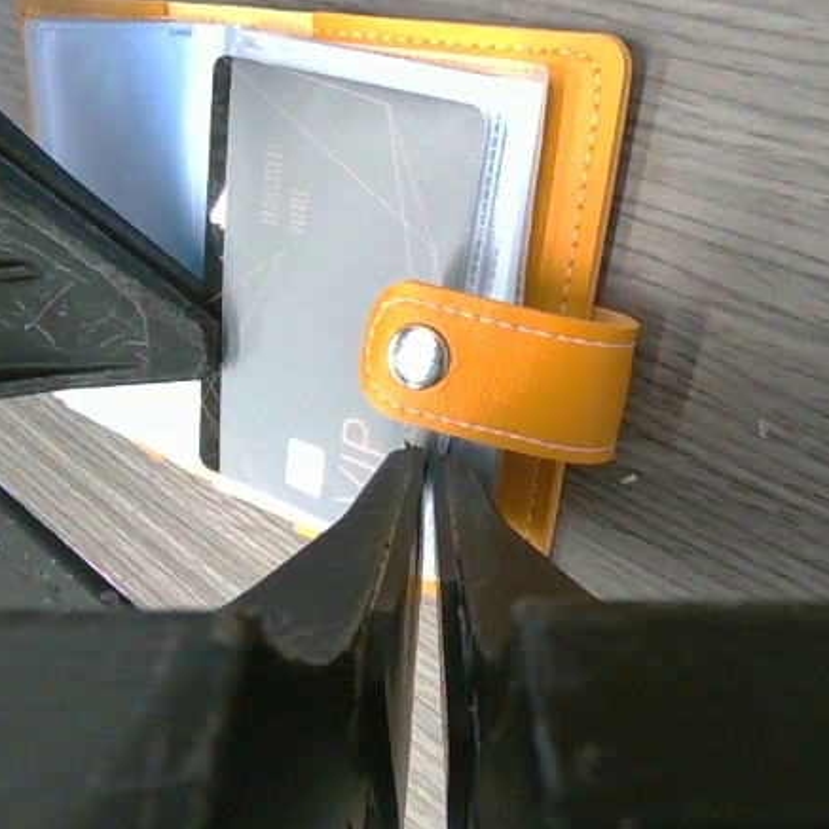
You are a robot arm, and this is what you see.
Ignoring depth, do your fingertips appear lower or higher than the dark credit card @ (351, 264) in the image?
lower
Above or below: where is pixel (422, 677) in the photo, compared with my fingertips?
below
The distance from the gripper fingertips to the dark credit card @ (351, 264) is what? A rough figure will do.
4 centimeters
